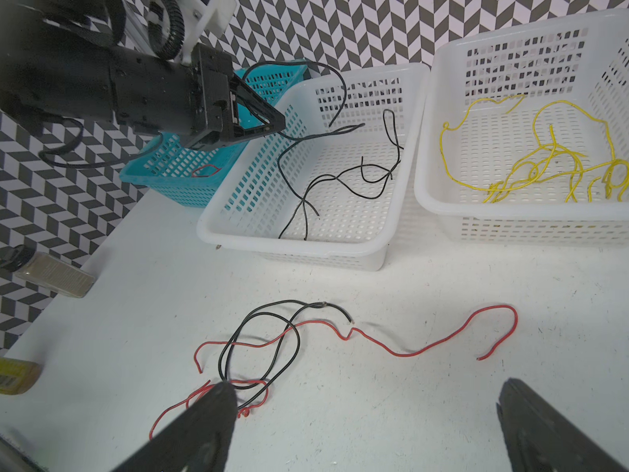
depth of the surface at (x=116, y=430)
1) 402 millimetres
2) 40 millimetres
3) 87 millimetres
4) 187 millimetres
1
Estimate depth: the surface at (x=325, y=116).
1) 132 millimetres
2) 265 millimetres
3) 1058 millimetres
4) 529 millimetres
4
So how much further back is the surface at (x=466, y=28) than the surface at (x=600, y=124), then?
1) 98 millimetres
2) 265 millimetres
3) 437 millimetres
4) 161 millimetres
1
